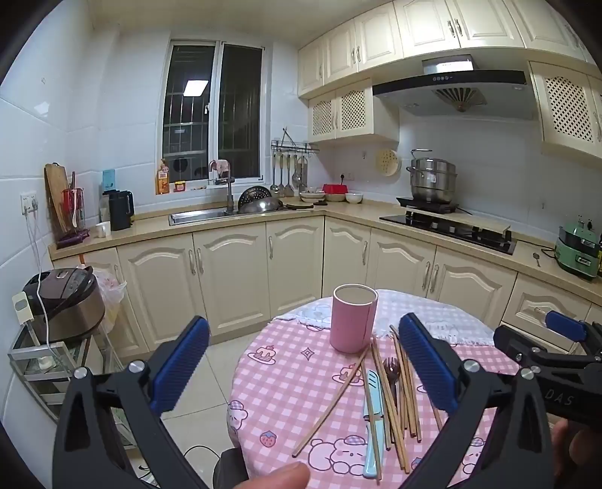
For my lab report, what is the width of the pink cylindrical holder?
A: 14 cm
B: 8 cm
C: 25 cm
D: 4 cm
B

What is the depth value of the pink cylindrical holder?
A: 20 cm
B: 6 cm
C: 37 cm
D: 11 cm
C

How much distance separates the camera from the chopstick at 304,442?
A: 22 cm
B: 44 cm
A

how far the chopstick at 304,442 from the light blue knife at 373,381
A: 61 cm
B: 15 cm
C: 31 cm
B

